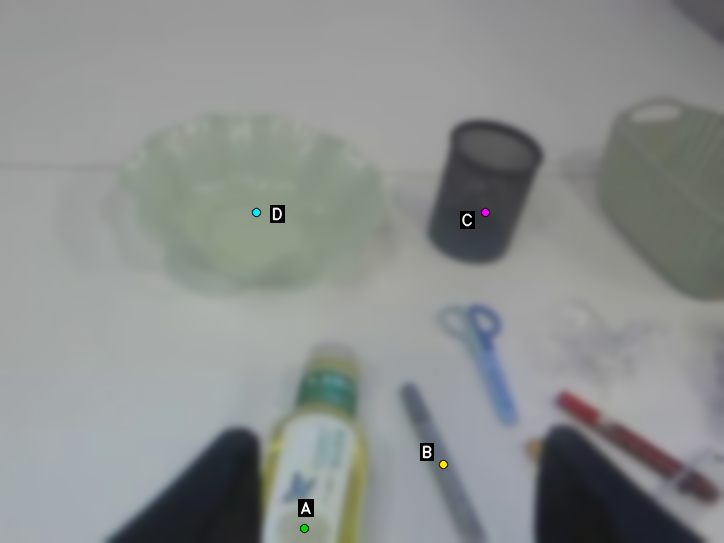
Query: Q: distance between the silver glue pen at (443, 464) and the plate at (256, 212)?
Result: 29.9 cm.
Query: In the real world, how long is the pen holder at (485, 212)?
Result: 13.0 cm.
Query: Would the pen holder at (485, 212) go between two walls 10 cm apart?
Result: Yes.
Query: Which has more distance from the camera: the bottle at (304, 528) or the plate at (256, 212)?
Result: The plate.
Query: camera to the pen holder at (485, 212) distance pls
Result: 66.3 cm.
